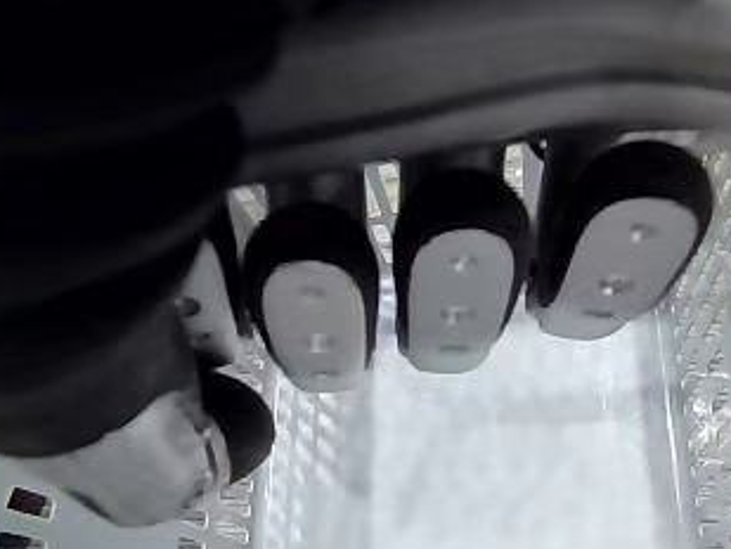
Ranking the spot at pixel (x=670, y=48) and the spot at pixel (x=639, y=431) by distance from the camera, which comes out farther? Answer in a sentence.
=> Seen from the camera, of the spot at pixel (x=670, y=48) and the spot at pixel (x=639, y=431) the further one is the spot at pixel (x=639, y=431).
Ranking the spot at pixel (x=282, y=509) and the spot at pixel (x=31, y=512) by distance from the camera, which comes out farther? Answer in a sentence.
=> Seen from the camera, of the spot at pixel (x=282, y=509) and the spot at pixel (x=31, y=512) the further one is the spot at pixel (x=282, y=509).
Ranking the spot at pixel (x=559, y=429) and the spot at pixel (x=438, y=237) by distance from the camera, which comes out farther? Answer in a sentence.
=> Seen from the camera, of the spot at pixel (x=559, y=429) and the spot at pixel (x=438, y=237) the further one is the spot at pixel (x=559, y=429).
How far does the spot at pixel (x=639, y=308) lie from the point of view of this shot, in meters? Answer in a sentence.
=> Looking through the camera, the spot at pixel (x=639, y=308) is about 0.102 metres away.
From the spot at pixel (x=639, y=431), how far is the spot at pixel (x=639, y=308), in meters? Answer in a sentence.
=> A straight line from the spot at pixel (x=639, y=431) to the spot at pixel (x=639, y=308) would be 0.241 metres long.
